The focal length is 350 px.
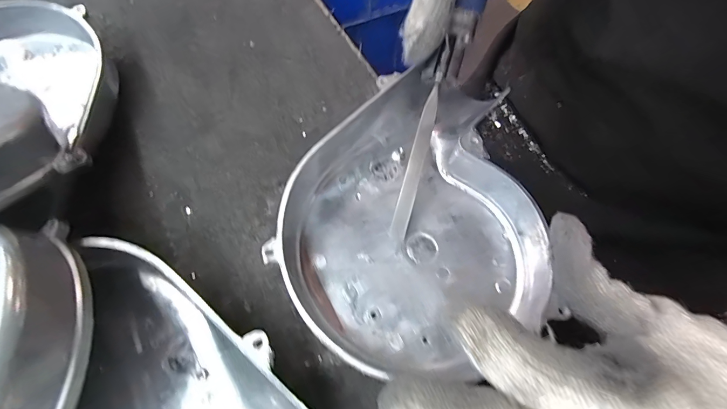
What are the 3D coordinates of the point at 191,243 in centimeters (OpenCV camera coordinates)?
(-11.1, 2.5, 22.5)

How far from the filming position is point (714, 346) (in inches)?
5.46

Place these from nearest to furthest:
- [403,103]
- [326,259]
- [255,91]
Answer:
[326,259] → [403,103] → [255,91]

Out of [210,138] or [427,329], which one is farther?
[210,138]

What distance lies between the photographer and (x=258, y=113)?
0.892 ft

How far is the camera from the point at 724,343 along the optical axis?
14.0cm

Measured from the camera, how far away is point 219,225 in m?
0.229

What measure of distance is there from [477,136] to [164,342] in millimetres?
214

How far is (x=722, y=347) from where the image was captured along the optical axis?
0.139 metres

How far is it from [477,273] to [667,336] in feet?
0.282

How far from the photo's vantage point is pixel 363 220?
22.1 cm

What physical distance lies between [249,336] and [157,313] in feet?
0.237

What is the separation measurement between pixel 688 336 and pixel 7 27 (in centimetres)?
48.4

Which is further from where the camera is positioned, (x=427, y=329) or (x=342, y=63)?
(x=342, y=63)

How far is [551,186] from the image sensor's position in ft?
1.198

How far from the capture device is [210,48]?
302mm

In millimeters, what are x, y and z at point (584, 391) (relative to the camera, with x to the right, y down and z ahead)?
(76, 64, 120)

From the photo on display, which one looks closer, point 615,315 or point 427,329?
point 615,315

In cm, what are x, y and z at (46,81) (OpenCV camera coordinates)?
(-27.2, -10.6, 29.9)

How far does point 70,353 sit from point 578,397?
0.193m

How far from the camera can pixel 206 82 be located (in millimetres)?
284

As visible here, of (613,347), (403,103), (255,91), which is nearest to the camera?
(613,347)

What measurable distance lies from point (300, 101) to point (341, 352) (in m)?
0.193
